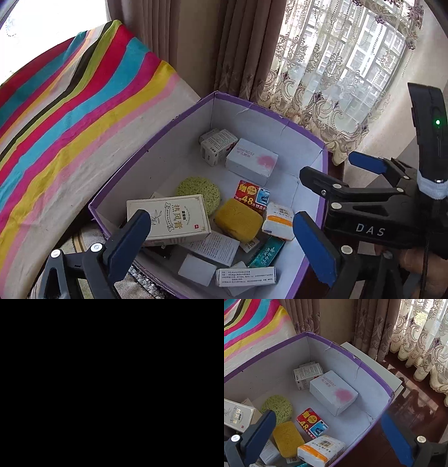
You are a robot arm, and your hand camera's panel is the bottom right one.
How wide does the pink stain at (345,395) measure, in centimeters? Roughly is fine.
4 cm
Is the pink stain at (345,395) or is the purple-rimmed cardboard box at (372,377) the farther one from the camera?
The pink stain
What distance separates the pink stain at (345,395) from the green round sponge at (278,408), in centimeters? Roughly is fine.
16 cm
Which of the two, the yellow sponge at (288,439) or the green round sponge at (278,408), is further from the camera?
The green round sponge
